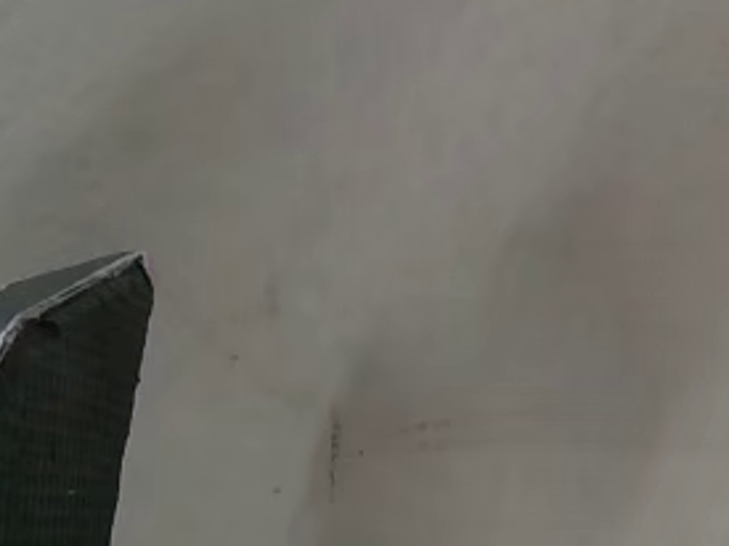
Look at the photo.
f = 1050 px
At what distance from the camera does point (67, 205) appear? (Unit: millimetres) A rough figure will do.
147mm

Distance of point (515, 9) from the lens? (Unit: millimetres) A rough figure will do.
167mm

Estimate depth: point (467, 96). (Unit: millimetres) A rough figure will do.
160mm

